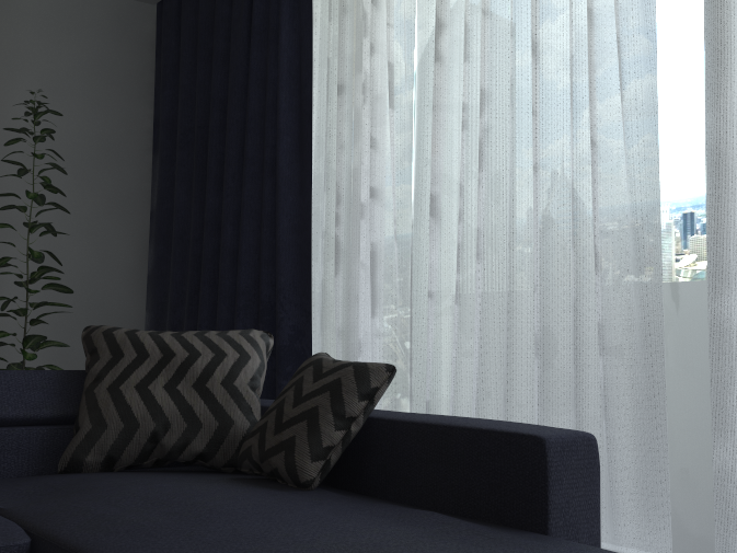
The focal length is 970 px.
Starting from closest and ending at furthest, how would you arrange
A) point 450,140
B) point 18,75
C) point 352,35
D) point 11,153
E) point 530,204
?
1. point 530,204
2. point 450,140
3. point 352,35
4. point 11,153
5. point 18,75

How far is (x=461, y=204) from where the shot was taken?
129 inches

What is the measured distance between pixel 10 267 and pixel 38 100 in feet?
2.83

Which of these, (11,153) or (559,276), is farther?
(11,153)

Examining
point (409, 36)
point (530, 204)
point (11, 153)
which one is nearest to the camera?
point (530, 204)

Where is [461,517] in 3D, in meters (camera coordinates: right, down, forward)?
(0.21, 0.55, 2.20)

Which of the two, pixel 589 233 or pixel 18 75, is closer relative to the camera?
pixel 589 233

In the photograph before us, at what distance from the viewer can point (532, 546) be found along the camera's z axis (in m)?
1.85

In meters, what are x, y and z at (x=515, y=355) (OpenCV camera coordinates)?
(0.46, 0.25, 3.04)

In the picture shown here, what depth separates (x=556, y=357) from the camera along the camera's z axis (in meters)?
2.91

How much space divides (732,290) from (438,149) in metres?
1.27

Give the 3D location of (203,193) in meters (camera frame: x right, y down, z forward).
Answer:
(-0.81, -0.41, 4.78)

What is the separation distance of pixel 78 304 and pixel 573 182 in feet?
10.0

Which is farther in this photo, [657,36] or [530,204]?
[530,204]

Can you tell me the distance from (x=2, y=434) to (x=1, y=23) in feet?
9.16

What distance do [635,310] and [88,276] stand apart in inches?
128

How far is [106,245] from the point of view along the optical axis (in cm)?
514

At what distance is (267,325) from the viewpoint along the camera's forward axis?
4203 mm

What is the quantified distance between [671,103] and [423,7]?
1.16m

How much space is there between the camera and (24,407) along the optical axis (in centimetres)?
289

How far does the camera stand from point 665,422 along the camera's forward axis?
8.42 feet

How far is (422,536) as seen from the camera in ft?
6.22

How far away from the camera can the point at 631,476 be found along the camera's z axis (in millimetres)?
2655
